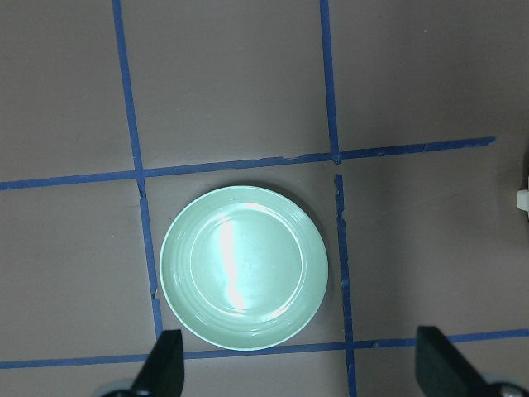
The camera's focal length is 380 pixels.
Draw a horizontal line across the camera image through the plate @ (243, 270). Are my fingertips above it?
No.
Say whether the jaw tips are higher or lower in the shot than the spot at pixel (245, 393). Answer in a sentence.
In the shot, the jaw tips appear higher than the spot at pixel (245, 393).
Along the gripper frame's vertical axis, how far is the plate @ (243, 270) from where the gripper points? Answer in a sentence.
In the gripper's frame, the vertical correction needed to align with the plate @ (243, 270) is 2.6 inches down.
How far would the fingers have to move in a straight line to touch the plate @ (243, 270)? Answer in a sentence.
Right now, the plate is 12.9 inches from the gripper tips.
